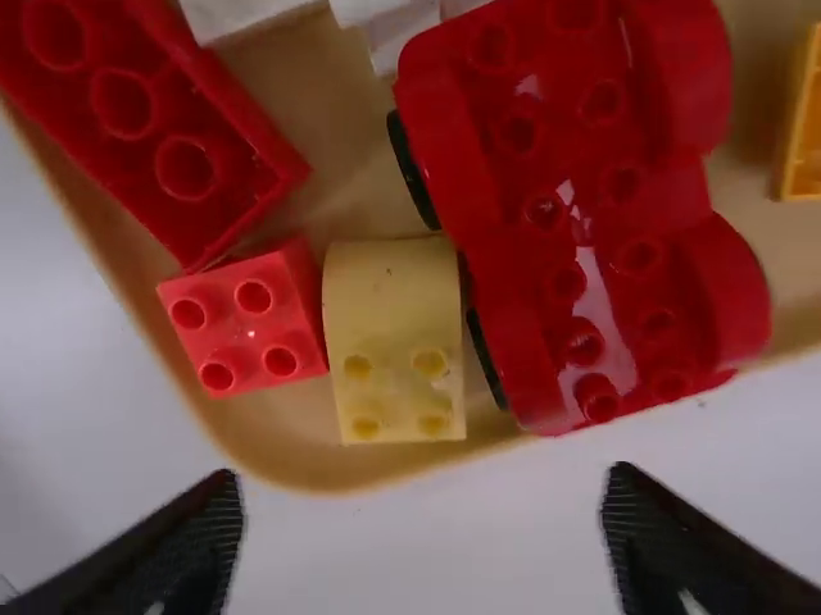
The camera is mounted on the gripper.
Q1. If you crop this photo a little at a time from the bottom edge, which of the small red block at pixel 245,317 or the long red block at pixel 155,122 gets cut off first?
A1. the small red block

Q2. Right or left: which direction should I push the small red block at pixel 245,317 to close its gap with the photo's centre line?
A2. right

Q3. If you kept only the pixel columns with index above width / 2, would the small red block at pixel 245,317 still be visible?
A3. no

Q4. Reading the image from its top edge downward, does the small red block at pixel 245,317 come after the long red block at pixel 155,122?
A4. yes

